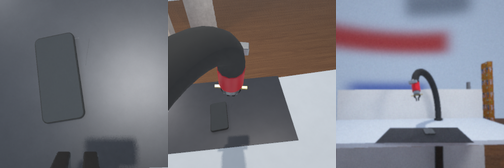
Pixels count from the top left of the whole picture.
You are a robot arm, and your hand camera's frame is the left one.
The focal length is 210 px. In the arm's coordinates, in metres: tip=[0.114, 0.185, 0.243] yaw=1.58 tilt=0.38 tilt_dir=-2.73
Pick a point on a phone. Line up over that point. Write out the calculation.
Phone: pixel (59, 78)
Where the gripper would land: (109, 129)
Error right in the image ≈ -0.082 m
Error up in the image ≈ 0.084 m
Image right, in the arm's axes = (cos(yaw), sin(yaw)) = (cos(1.58), sin(1.58)) = (-0.009, 1.000)
Image up, in the arm's axes = (-sin(yaw), cos(yaw)) = (-1.000, -0.009)
Move = error right · image right + error up · image up = -0.082 · (-0.009, 1.000) + 0.084 · (-1.000, -0.009) = (-0.083, -0.083) m
Target = tip + move = (0.114, 0.185) + (-0.083, -0.083) = (0.031, 0.102) m
Distance to move = √((-0.083)² + (-0.083)²) = 0.117 m
Lined up before the move (within 0.02 m)? 0.117 ≥ 0.02, so no
